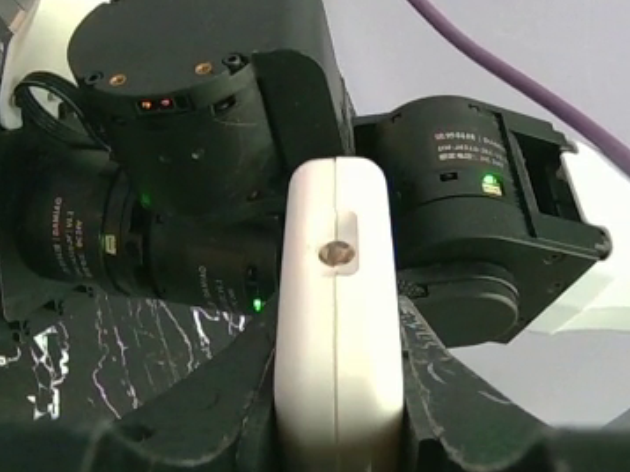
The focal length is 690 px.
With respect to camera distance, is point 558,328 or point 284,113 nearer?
point 284,113

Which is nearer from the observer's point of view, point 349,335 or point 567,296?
point 349,335

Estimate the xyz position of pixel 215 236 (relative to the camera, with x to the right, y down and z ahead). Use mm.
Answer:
(-33, 0, 231)

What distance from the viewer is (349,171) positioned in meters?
0.111

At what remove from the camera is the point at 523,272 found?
8.72 inches

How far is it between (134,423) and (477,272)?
152 millimetres

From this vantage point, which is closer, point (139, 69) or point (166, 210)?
point (139, 69)

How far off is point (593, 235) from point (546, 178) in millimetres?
29

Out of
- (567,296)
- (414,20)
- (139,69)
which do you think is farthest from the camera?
(414,20)

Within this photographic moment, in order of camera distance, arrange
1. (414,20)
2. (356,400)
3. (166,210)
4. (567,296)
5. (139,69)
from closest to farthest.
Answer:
(356,400)
(139,69)
(166,210)
(567,296)
(414,20)

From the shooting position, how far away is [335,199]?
10.7 cm

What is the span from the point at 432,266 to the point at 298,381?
0.445 ft

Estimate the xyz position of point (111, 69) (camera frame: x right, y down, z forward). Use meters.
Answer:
(-0.052, -0.043, 0.177)

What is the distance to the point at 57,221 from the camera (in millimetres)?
251

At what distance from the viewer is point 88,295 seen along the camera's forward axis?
0.306m

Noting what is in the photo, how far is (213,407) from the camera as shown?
0.084 metres

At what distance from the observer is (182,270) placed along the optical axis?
0.238 m

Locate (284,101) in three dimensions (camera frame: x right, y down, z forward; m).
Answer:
(-0.008, -0.036, 0.183)

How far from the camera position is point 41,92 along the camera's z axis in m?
0.252

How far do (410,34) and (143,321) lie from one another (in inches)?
26.05

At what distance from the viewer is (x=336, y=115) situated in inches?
7.51

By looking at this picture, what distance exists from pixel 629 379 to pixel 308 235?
830 mm

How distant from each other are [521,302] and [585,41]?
0.720m
